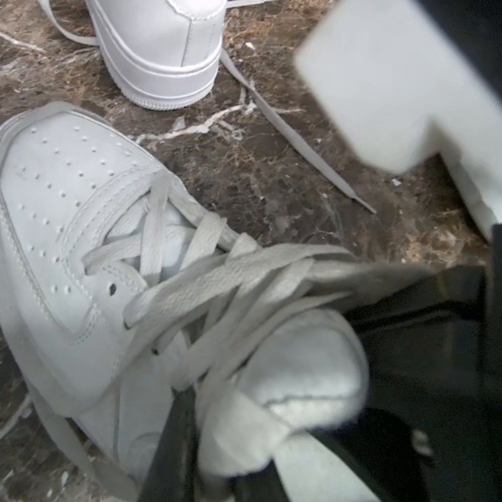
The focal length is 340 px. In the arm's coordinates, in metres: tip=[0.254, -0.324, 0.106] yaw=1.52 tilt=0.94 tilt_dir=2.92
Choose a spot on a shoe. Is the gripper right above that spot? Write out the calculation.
Shoe: pixel (144, 304)
Where the gripper would land: (205, 404)
Gap right in the picture ≈ -0.018 m
Gap up in the picture ≈ 0.027 m
Picture right, in the arm's axes = (cos(yaw), sin(yaw)) = (cos(1.52), sin(1.52)) = (0.051, 0.999)
Picture up, in the arm's axes = (-sin(yaw), cos(yaw)) = (-0.999, 0.051)
Move = gap right * picture right + gap up * picture up = -0.018 * (0.051, 0.999) + 0.027 * (-0.999, 0.051) = (-0.028, -0.017) m
Target = tip + move = (0.254, -0.324) + (-0.028, -0.017) = (0.226, -0.341) m
Distance to move = sqrt((-0.028)^2 + (-0.017)^2) = 0.033 m
Lined up (within 0.02 m)? 0.033 >= 0.02, so no
